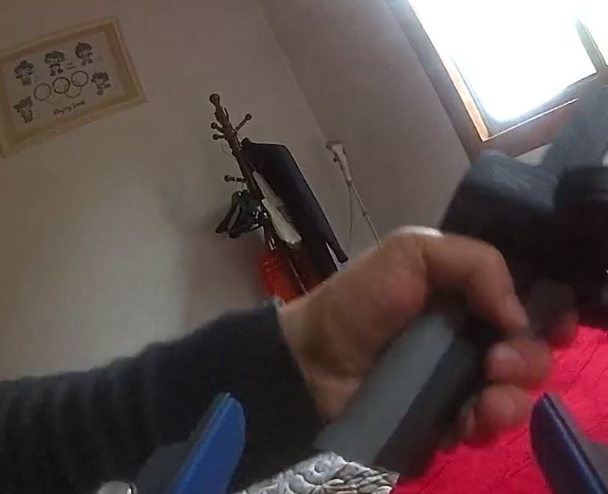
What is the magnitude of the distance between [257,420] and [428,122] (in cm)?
247.4

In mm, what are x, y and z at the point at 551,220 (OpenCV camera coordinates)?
(91, -11, 155)

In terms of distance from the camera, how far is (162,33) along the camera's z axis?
107.15 inches

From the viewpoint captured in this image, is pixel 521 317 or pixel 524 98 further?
pixel 524 98

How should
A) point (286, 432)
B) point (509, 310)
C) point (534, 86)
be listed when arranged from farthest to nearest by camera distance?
point (534, 86)
point (286, 432)
point (509, 310)

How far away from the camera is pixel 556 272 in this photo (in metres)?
0.168

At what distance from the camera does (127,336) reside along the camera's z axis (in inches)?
87.64

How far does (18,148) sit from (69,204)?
0.477 metres

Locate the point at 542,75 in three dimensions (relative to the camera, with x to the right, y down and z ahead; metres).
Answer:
(1.100, -0.853, 1.908)

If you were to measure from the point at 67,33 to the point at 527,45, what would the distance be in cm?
264.7

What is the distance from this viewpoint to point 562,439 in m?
0.088

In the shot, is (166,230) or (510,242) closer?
(510,242)

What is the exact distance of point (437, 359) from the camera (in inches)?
6.34

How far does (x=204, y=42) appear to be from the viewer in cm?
284.5

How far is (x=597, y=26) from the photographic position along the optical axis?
62.70 inches

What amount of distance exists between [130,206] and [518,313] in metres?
2.478

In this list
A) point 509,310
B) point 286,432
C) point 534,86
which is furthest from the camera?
point 534,86

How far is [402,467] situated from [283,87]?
310.3 cm

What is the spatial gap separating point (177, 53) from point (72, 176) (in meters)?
1.040

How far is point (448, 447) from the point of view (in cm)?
15.7

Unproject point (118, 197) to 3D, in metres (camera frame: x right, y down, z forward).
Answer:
(-1.016, -0.278, 2.382)

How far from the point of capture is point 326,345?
191 mm

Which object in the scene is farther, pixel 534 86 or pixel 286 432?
pixel 534 86
